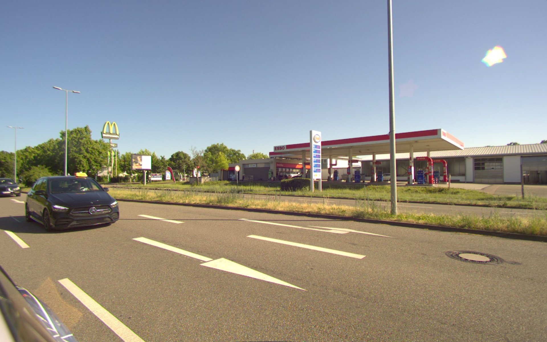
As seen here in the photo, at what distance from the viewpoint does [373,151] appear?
4451cm

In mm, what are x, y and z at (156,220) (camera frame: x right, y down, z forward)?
(-3851, 1674, 9735)

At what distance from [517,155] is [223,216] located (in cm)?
5141

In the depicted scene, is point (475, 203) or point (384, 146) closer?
point (475, 203)

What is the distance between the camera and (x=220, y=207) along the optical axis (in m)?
12.6

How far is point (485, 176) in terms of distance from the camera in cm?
4607

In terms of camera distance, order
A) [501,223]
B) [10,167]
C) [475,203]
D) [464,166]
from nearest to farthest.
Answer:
1. [501,223]
2. [475,203]
3. [464,166]
4. [10,167]

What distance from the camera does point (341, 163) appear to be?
73970 mm

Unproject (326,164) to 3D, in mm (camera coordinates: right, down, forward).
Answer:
(13858, -1203, 68679)

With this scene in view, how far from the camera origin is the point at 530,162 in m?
42.6

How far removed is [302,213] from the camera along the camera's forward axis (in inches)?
399

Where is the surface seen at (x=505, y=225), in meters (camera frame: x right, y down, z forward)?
(5.60, 1.27, 6.73)

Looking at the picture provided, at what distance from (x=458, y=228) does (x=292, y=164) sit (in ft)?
167

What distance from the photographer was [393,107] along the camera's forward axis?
8.76 m

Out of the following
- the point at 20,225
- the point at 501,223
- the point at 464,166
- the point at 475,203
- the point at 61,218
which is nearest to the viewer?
the point at 501,223

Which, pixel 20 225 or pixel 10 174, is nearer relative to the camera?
pixel 20 225

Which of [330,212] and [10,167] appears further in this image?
[10,167]

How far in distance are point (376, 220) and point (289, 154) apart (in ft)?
129

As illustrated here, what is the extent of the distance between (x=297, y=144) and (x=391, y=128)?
109 ft

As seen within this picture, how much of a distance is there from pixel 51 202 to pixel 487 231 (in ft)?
37.6

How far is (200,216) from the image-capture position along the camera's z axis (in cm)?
1055

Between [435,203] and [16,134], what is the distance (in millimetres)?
64536

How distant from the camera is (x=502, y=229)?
673cm
